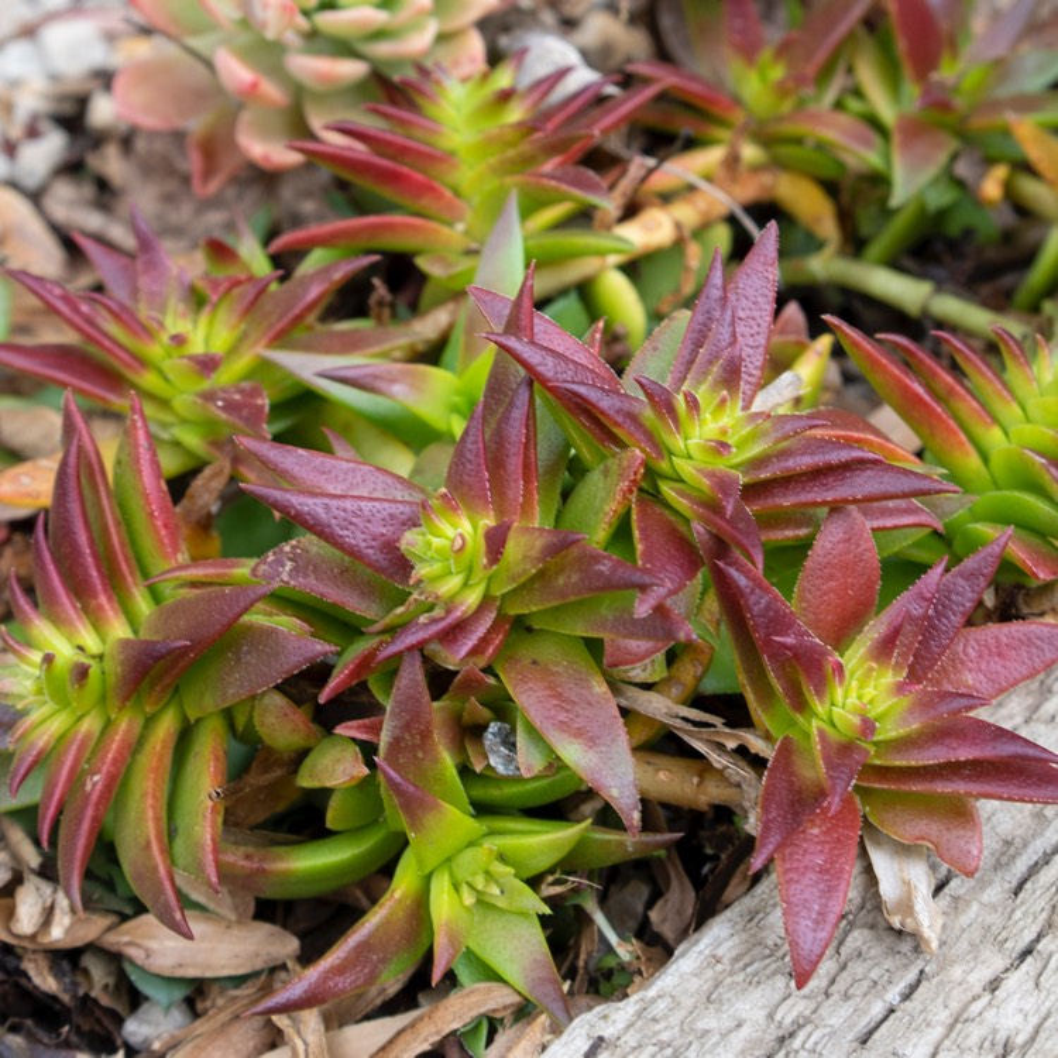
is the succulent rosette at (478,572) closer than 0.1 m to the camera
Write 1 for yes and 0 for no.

0

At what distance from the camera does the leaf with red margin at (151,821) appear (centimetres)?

30.8 cm.

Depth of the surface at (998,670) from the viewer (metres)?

0.307 m.

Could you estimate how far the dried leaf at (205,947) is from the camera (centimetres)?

33.7 cm.

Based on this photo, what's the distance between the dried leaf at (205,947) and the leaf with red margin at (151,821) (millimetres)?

41 mm.

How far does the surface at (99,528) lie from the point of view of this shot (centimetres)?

32.5 cm.

